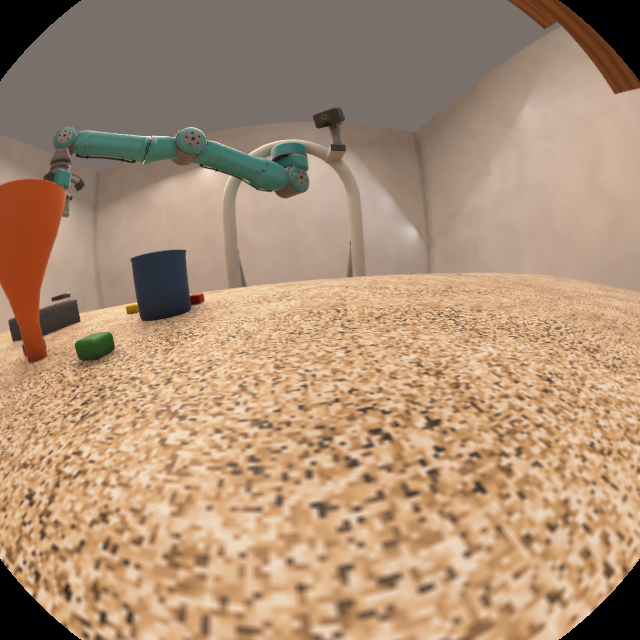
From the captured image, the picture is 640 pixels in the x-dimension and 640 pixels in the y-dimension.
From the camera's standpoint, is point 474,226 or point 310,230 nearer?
point 474,226

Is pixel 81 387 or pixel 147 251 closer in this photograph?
pixel 81 387

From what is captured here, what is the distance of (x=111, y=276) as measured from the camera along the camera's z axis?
2146mm

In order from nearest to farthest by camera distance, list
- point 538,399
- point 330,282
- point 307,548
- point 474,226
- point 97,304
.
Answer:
1. point 307,548
2. point 538,399
3. point 330,282
4. point 474,226
5. point 97,304

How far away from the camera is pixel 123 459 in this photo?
0.048 m

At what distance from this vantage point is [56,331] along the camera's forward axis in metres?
0.274

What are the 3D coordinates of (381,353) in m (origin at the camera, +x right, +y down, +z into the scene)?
(0.033, 0.018, 0.126)

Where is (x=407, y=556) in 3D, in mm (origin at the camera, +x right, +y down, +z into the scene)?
(16, 43, 27)

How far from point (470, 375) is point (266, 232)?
2.510 m

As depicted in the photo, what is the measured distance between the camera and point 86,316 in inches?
17.43

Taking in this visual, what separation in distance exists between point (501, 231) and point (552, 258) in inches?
21.21

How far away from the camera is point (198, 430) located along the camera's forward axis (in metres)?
0.068

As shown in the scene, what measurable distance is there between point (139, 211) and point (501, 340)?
3.191 metres

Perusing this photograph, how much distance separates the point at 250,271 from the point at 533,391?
2.534 meters

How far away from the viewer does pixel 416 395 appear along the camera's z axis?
0.270 ft

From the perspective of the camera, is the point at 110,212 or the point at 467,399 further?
the point at 110,212

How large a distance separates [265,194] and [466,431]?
263.6cm

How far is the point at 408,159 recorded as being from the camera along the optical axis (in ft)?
7.611

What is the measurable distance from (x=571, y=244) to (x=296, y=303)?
1.741 meters

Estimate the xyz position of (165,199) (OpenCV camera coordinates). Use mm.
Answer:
(-1728, -1348, 2071)

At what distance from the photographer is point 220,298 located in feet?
1.431

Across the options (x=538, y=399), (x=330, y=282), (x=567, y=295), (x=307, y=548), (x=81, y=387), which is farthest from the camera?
(x=330, y=282)

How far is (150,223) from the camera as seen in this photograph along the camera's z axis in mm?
2104
